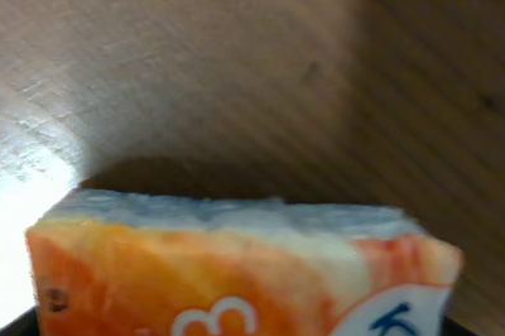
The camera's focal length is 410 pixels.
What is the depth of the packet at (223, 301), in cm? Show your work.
Real span ≈ 6.6 cm
Edges: (39, 301), (445, 301)
Span in the image = 445 − 39 = 406 px
Depth = focal length × real span / span in the image = 410 × 6.6 / 406 = 6.7 cm
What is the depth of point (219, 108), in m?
0.09
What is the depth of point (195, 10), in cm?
8.1
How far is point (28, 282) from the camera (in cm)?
9.5
